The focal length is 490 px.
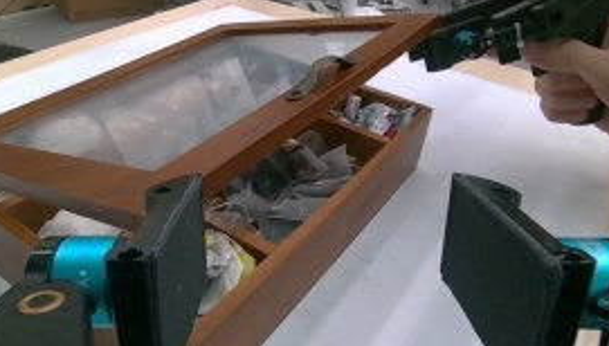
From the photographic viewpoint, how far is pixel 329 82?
0.808ft

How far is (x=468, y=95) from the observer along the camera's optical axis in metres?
0.515

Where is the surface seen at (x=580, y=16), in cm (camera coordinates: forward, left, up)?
(30.2, -16.4, 9.2)

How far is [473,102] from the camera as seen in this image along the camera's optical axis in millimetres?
502

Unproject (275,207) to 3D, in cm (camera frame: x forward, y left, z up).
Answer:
(27.0, 1.6, -2.0)

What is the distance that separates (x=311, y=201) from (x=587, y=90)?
21.4 cm

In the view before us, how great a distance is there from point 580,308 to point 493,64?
1.973 feet

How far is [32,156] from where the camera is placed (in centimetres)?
22.2

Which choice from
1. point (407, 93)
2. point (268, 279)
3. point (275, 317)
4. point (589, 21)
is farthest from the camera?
point (407, 93)

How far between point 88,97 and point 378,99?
0.671 feet

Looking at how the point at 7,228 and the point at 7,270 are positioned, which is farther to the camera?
the point at 7,270

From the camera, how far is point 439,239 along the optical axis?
0.321m

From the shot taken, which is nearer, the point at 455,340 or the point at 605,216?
the point at 455,340

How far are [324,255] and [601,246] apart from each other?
0.628 feet

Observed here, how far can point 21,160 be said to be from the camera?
0.723 feet

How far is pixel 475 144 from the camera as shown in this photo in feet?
1.413

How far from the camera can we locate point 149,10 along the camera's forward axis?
2.724m

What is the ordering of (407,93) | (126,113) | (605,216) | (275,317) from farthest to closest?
(407,93) → (605,216) → (126,113) → (275,317)

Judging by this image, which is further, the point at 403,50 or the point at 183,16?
the point at 183,16

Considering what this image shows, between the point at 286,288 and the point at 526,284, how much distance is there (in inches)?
6.59

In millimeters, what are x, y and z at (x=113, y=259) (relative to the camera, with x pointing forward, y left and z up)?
(74, 30, -14)

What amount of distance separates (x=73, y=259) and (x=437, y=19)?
0.969ft

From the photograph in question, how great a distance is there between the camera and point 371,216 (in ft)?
1.066
